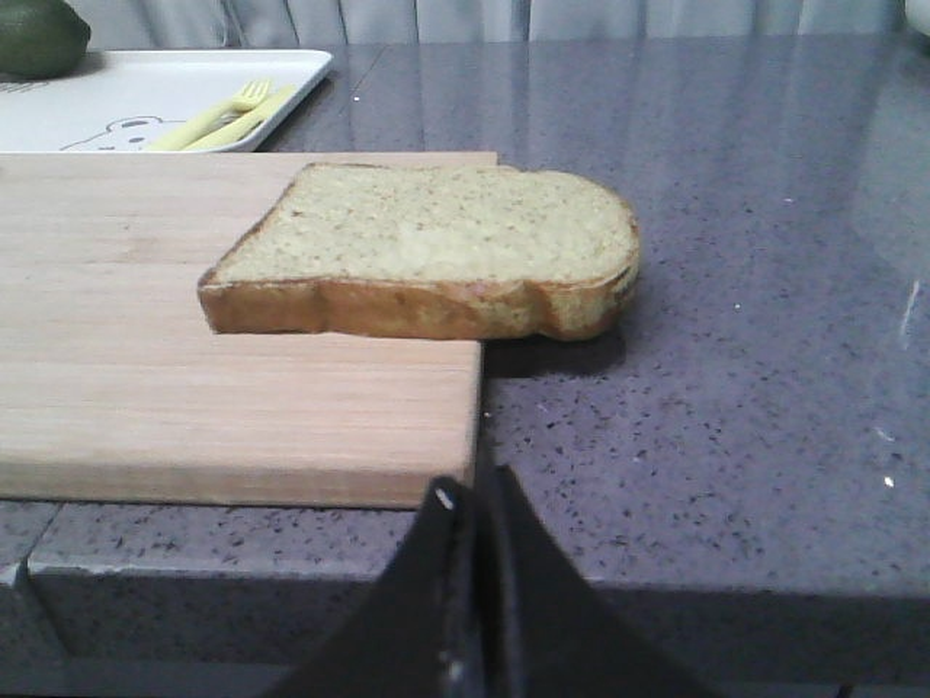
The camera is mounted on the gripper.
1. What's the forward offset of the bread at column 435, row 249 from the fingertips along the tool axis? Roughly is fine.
14 centimeters
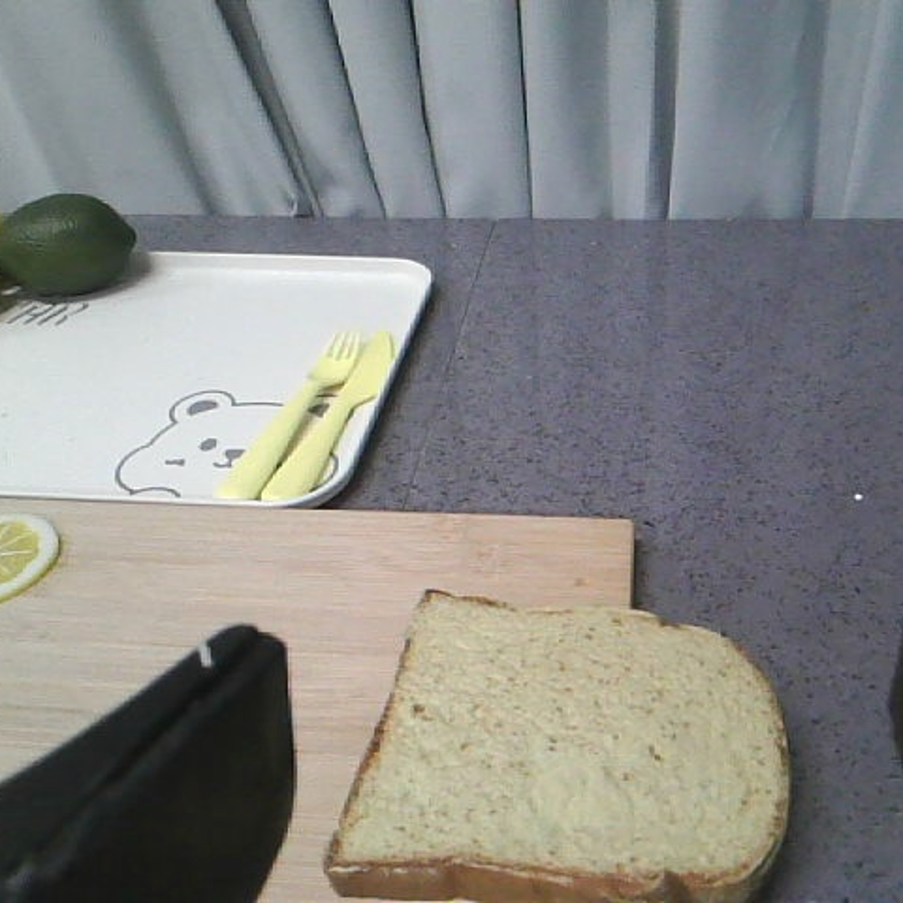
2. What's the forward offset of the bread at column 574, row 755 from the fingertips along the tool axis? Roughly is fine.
16 centimeters
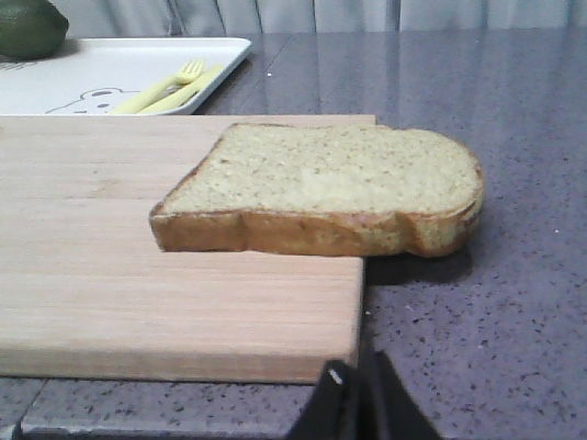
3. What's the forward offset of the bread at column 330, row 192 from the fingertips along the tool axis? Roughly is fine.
14 centimeters
